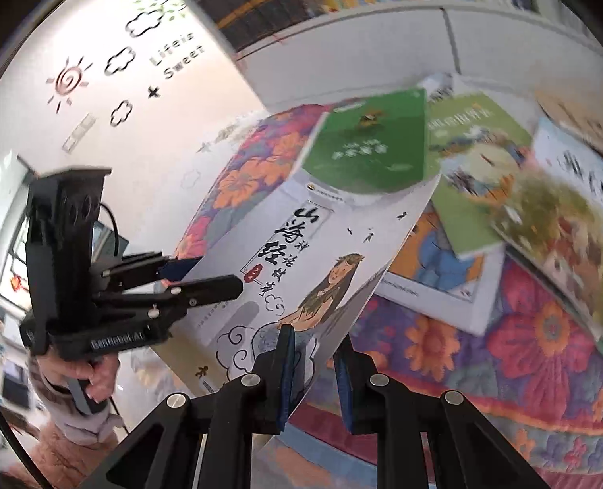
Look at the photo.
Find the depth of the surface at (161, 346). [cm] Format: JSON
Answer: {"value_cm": 15.2}
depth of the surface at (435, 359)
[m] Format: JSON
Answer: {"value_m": 0.147}
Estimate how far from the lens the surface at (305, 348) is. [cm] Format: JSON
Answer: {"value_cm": 11.2}
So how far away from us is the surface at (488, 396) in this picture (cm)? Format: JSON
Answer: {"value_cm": 11.1}
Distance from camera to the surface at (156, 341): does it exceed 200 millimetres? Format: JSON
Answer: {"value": false}
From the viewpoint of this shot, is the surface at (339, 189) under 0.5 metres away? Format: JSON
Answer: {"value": true}
